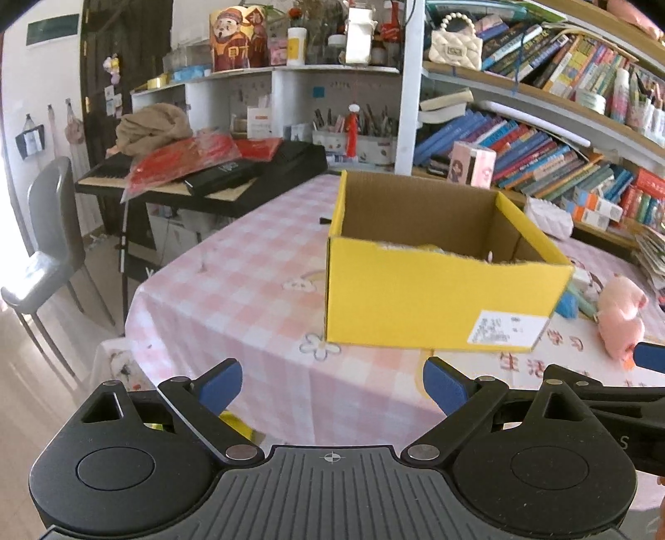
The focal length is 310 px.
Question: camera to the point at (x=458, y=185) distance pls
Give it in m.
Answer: 0.405

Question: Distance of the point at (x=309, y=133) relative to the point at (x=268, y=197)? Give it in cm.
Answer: 45.5

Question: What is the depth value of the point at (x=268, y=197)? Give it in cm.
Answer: 64.6

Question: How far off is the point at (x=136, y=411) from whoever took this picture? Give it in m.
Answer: 0.068

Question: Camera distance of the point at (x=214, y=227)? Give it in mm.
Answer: 1157

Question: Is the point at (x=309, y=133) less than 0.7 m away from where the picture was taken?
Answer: no

